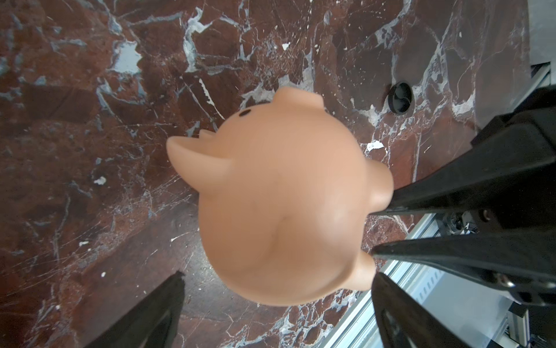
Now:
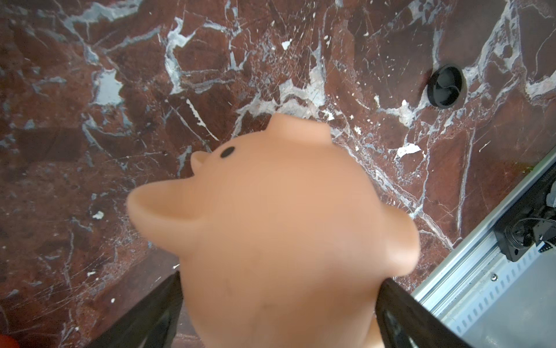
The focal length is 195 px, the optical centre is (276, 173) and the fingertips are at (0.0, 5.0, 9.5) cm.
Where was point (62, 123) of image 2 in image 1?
[76, 84]
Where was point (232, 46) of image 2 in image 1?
[242, 40]
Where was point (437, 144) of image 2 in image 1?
[395, 143]
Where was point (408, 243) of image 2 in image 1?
[384, 188]
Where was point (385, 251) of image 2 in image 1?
[369, 195]
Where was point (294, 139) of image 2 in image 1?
[300, 103]
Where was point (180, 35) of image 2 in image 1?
[199, 22]
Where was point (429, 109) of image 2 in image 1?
[389, 114]
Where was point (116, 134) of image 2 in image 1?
[130, 102]
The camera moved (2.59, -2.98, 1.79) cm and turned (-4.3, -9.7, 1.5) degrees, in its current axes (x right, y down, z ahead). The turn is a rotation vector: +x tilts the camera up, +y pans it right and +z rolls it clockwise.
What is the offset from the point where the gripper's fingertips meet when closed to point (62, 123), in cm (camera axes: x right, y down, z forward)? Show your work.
Same point in image 1: (76, 84)
Lens distortion: small
Without the rotation = (76, 84) rotated by (4.3, 9.7, -1.5) degrees = (127, 84)
Shift in x = 127 - 62 = 65 px
Pixels from centre = 127 - 276 = -149 px
Depth = (focal length · move right - pixels from centre · move ahead) / shift = (195 · 2.59 - (-149) · 1.79) / 65 = (505.05 - (-266.71)) / 65 = 771.76 / 65 = 11.9 cm
Right of the camera ≈ -13.1 cm
Down from the camera ≈ -2.8 cm
From the fingertips = (right, down, depth) - fingertips = (-13.1, -2.8, 11.9) - (0.0, 5.0, 9.5) = (-13.1, -7.8, 2.4) cm
Between the fingers? no
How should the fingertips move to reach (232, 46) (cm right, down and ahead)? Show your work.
Same point in image 1: (242, 40)
Lens distortion: small
Without the rotation = (242, 40) rotated by (4.3, 9.7, -1.5) degrees = (271, 20)
Shift in x = 271 - 232 = 39 px
Pixels from centre = 271 - 276 = -5 px
Depth = (focal length · move right - pixels from centre · move ahead) / shift = (195 · 2.59 - (-5) · 1.79) / 39 = (505.05 - (-8.95)) / 39 = 514 / 39 = 13.2 cm
Right of the camera ≈ -3.0 cm
Down from the camera ≈ -8.0 cm
From the fingertips = (right, down, depth) - fingertips = (-3.0, -8.0, 13.2) - (0.0, 5.0, 9.5) = (-3.0, -13.0, 3.7) cm
Between the fingers? no
